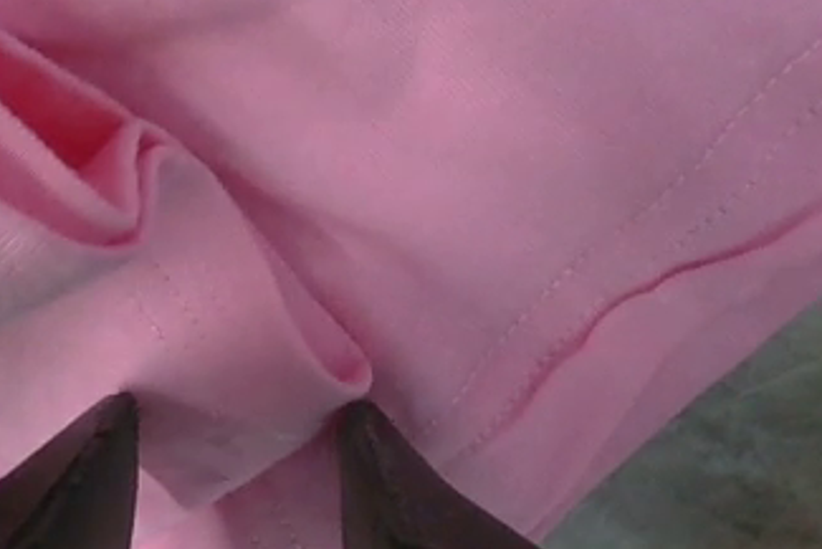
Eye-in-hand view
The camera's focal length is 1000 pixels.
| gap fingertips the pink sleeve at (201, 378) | 8 mm |
